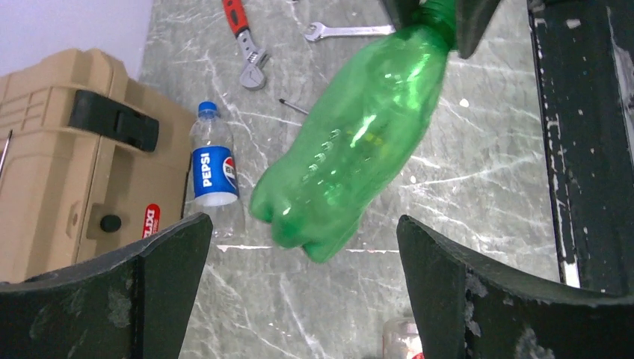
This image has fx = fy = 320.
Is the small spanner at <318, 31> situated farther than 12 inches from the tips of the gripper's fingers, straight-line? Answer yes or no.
Yes
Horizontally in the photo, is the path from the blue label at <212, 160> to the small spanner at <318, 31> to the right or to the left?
right
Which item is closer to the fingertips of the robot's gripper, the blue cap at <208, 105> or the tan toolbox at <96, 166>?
tan toolbox
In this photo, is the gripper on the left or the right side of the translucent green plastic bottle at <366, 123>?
left
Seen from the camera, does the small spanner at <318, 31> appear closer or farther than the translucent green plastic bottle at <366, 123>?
farther
